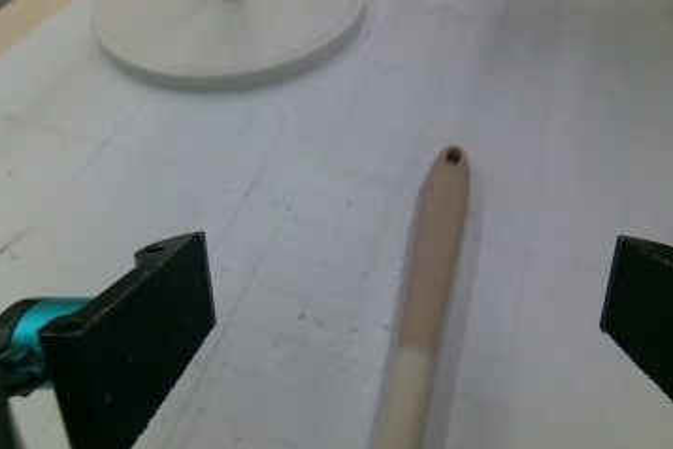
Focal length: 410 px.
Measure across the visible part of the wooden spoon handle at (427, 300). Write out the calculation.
Real size ~ 1.7 cm
Edges: (407, 297), (446, 304)
Size in pixels = sqrt((446 - 407)**2 + (304 - 297)**2) = 40 px
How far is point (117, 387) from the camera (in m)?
0.061
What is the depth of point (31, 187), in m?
0.231
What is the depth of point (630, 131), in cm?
25.3
